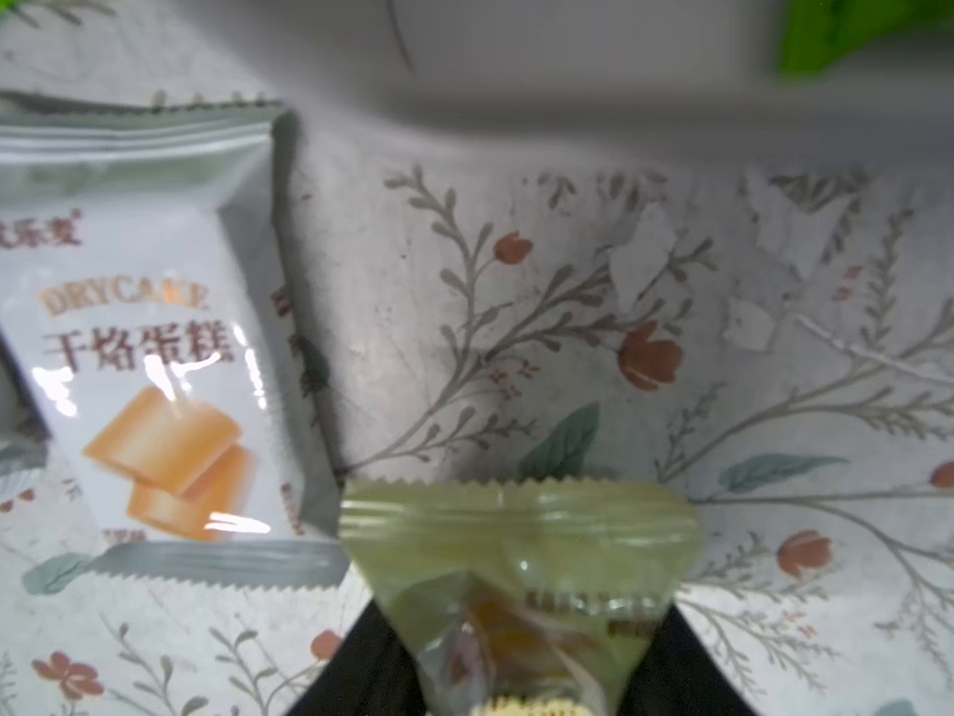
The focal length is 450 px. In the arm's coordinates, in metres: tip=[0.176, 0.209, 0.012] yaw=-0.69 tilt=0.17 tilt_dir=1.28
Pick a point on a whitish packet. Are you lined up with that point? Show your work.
Whitish packet: pixel (109, 214)
Spot straight below the gripper: (529, 539)
Error right in the picture ≈ -0.063 m
Error up in the picture ≈ 0.070 m
Picture right, in the arm's axes = (cos(yaw), sin(yaw)) = (cos(-0.69), sin(-0.69)) = (0.771, -0.637)
Picture up, in the arm's axes = (-sin(yaw), cos(yaw)) = (0.637, 0.771)
Move = error right × picture right + error up × picture up = -0.063 × (0.771, -0.637) + 0.070 × (0.637, 0.771) = (-0.004, 0.094) m
New position = tip + move = (0.176, 0.209) + (-0.004, 0.094) = (0.172, 0.303) m
Distance to move = √((-0.004)² + 0.094²) = 0.094 m
Lined up (within 0.02 m)? 0.094 ≥ 0.02, so no
